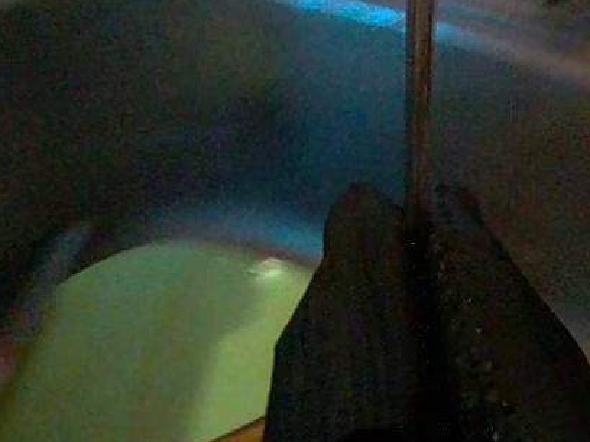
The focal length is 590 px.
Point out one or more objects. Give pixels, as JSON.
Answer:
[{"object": "thin metal rod", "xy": [424, 22]}]

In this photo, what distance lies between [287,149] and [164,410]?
164 millimetres

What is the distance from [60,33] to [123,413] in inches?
6.65

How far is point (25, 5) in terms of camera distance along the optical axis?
25.6cm

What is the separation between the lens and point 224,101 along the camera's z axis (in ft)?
1.090

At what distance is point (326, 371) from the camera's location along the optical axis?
6.2 centimetres

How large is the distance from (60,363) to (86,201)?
0.086 metres

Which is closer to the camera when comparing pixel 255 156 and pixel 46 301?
pixel 46 301

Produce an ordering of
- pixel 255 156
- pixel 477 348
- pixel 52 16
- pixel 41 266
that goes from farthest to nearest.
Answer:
pixel 255 156 → pixel 41 266 → pixel 52 16 → pixel 477 348

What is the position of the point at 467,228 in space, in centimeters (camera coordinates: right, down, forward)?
(2.2, 0.1, 7.4)

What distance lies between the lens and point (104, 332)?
0.285 meters

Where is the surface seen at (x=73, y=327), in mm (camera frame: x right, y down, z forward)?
(-103, 49, 289)

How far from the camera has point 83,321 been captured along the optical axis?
29.0 cm

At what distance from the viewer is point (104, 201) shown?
33.0cm

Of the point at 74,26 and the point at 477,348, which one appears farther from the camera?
the point at 74,26

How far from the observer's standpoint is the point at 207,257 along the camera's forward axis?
1.000 ft

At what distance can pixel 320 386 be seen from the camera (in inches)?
2.40

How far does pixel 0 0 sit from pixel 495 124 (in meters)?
0.240
